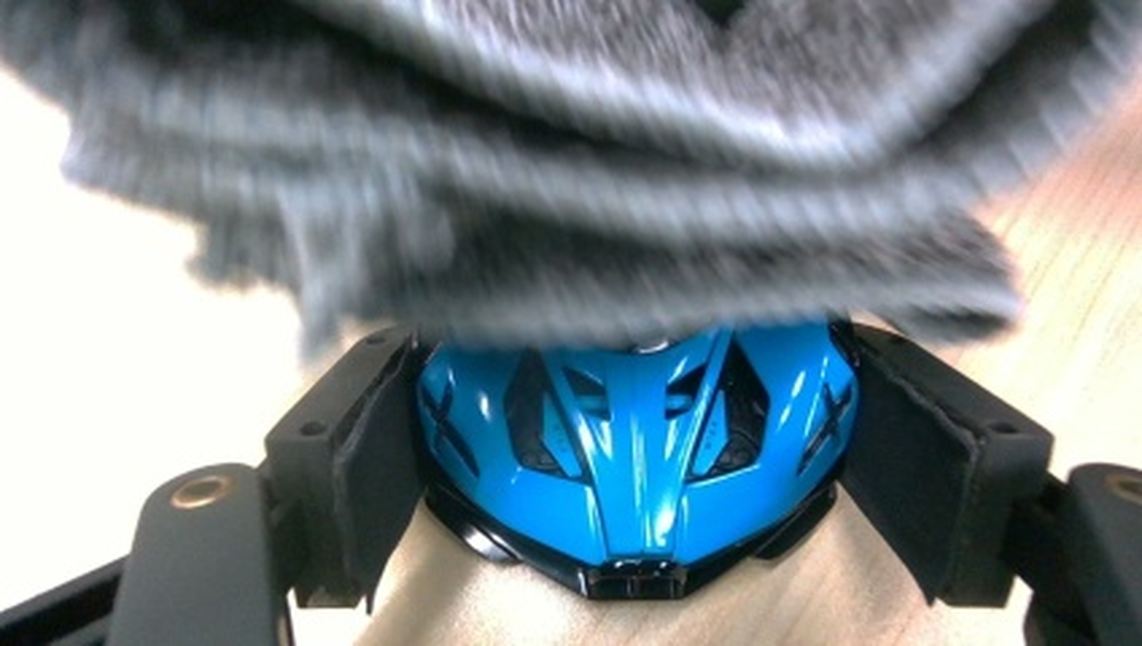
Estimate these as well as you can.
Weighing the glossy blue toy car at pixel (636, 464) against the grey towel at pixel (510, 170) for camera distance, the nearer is the grey towel.
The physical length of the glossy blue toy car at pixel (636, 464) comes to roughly 5.6 cm.
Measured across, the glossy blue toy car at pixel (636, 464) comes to 3.3 cm.
